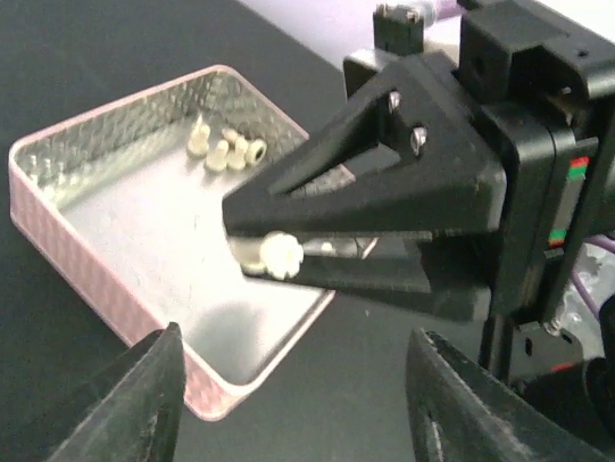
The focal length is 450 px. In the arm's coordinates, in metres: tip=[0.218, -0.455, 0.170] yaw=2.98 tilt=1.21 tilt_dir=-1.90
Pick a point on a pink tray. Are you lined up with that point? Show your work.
Pink tray: pixel (99, 267)
Spot straight below the gripper: below the picture
Error right in the picture ≈ -0.053 m
Error up in the picture ≈ 0.075 m
Picture right, in the arm's axes = (cos(yaw), sin(yaw)) = (cos(2.98), sin(2.98)) = (-0.987, 0.161)
Picture up, in the arm's axes = (-sin(yaw), cos(yaw)) = (-0.161, -0.987)
Move = error right × picture right + error up × picture up = -0.053 × (-0.987, 0.161) + 0.075 × (-0.161, -0.987) = (0.040, -0.083) m
New position = tip + move = (0.218, -0.455) + (0.040, -0.083) = (0.258, -0.538) m
Length of the move = √(0.040² + (-0.083)²) = 0.092 m
Lined up (within 0.02 m)? 0.092 ≥ 0.02, so no
